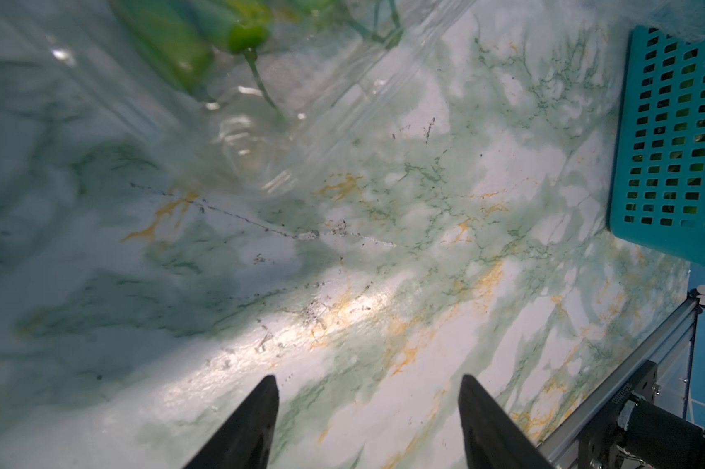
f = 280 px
Question: Compute the distance along the gripper's forward axis from the finger tips to the teal basket at [679, 181]. A rough figure will do. Reply in plain English.
Answer: 16 cm ahead.

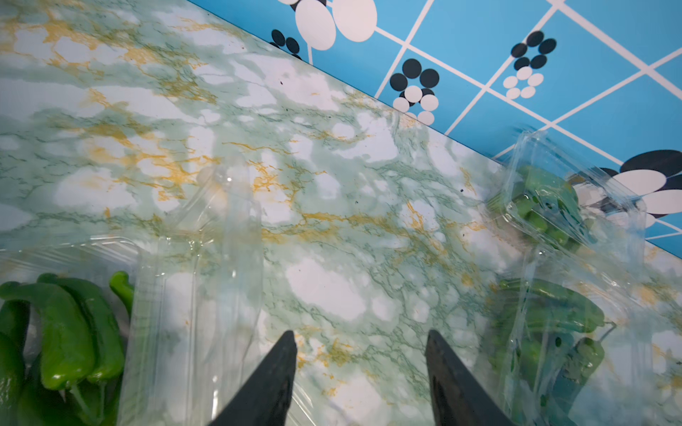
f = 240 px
Question: Compute the distance along the gripper's forward axis from the finger tips to the curved pepper at [69, 345]. A rough figure will do. Reply in plain English.
Answer: 4 cm ahead.

